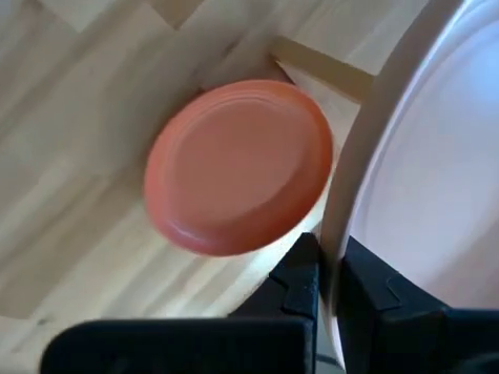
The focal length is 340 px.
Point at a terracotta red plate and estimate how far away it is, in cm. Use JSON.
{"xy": [240, 161], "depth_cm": 35.0}
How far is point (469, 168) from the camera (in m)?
0.134
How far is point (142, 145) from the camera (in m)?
0.303
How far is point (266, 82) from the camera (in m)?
0.295
